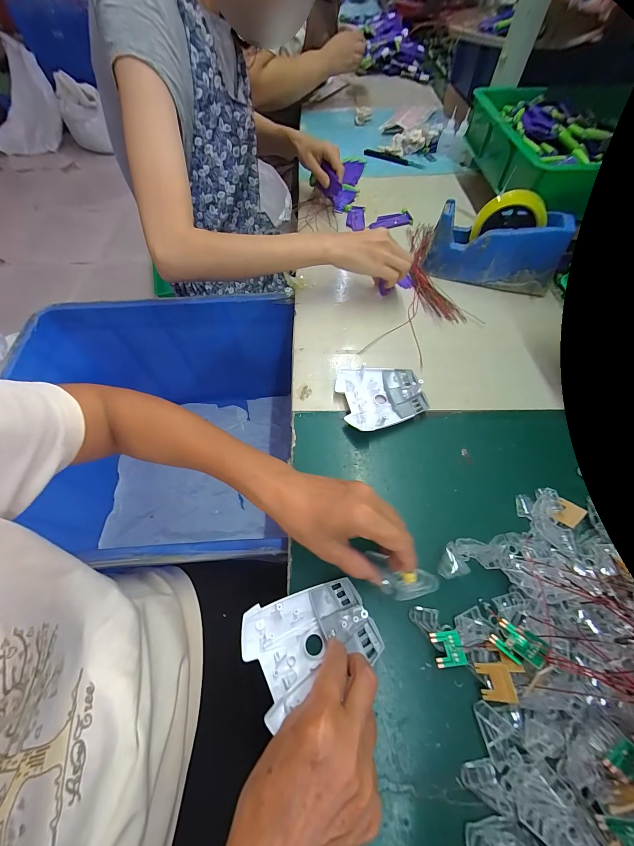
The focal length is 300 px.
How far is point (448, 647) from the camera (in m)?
0.261
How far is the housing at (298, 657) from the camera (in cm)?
26.6
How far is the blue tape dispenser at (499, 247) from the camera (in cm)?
47.9
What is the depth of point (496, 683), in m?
0.248
